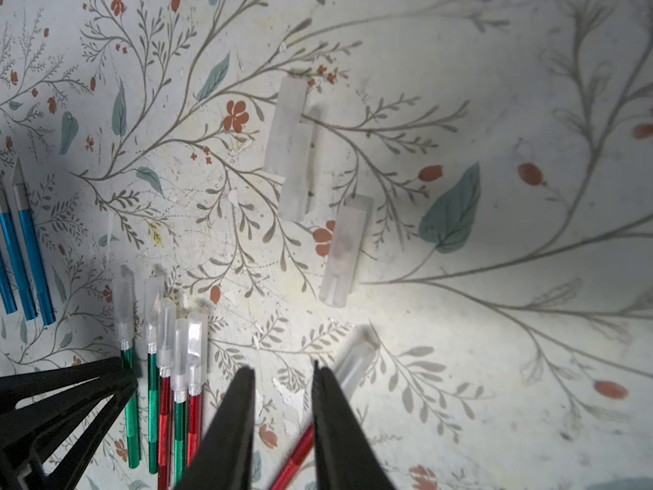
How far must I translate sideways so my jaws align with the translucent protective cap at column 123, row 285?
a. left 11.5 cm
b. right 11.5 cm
a
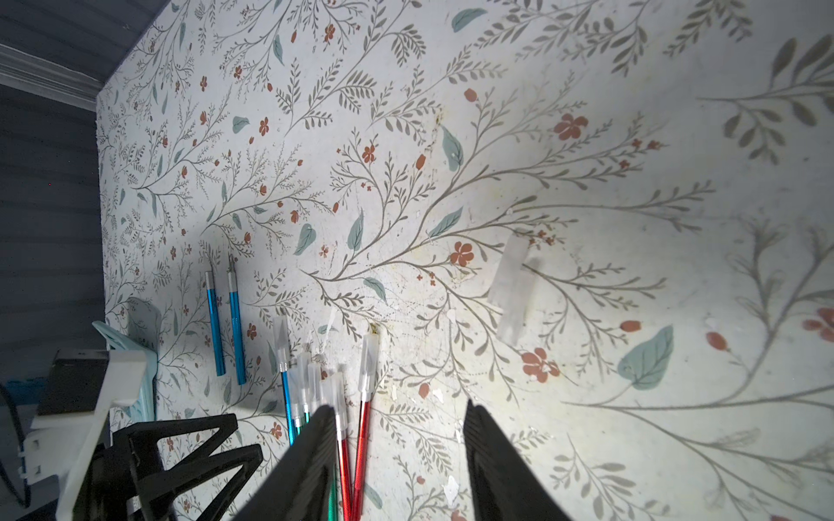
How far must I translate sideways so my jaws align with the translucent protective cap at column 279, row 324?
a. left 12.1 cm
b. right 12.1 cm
a
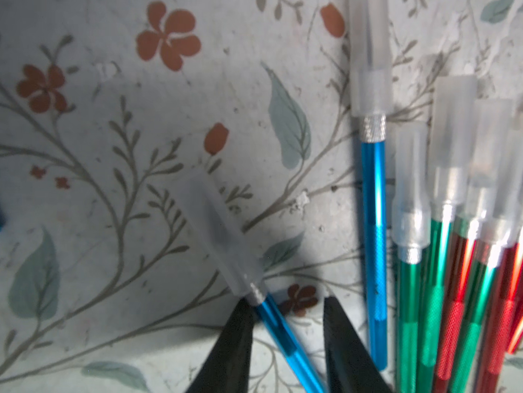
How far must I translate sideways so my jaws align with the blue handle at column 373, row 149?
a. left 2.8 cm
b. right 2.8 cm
b
